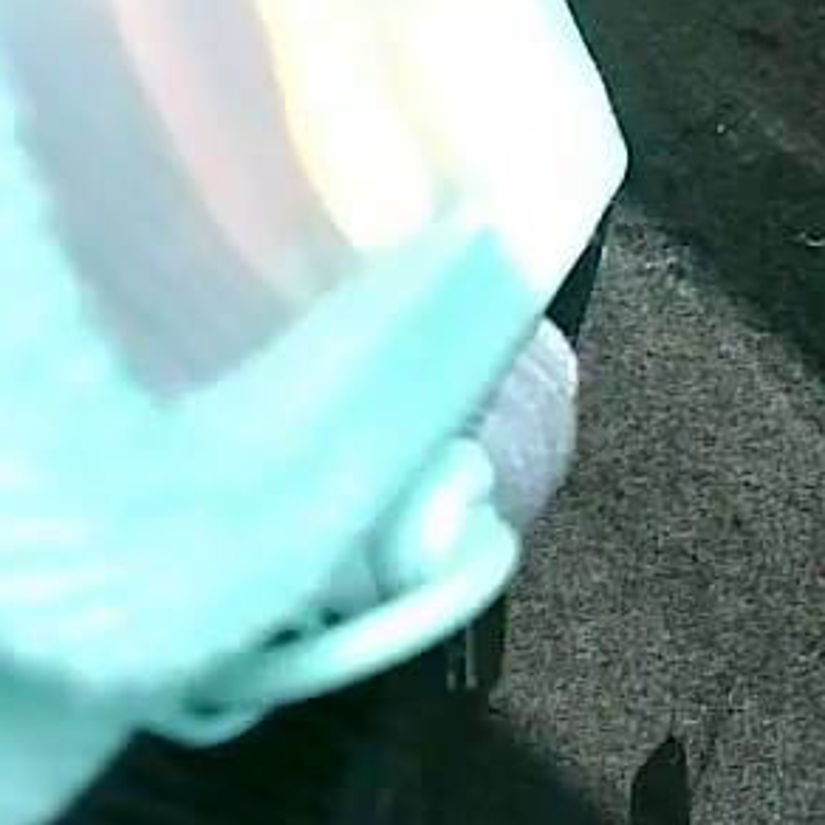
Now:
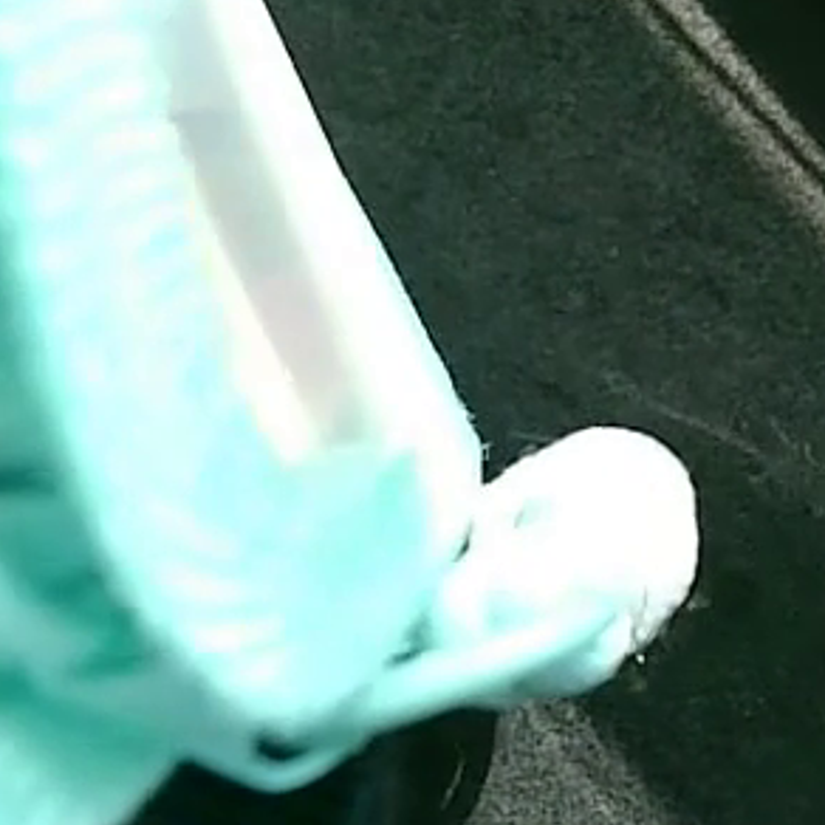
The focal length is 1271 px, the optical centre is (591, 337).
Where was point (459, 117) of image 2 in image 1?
out of view
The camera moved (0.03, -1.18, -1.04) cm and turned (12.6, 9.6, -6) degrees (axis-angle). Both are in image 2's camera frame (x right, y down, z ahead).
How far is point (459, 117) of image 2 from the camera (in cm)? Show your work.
Same point in image 1: out of view, so can't triangulate
Estimated depth ≈ 25.4 cm
